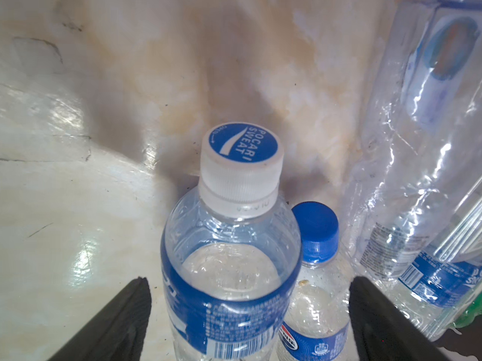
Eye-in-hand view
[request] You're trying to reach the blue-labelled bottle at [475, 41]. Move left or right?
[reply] right
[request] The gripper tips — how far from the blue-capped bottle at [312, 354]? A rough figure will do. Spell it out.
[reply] thirteen centimetres
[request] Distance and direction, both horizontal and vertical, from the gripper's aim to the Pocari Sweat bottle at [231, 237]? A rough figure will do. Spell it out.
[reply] left zero centimetres; up two centimetres
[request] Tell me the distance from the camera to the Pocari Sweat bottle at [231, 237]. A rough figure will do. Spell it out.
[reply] ten centimetres
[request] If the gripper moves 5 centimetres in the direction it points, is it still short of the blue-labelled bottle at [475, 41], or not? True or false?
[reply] false
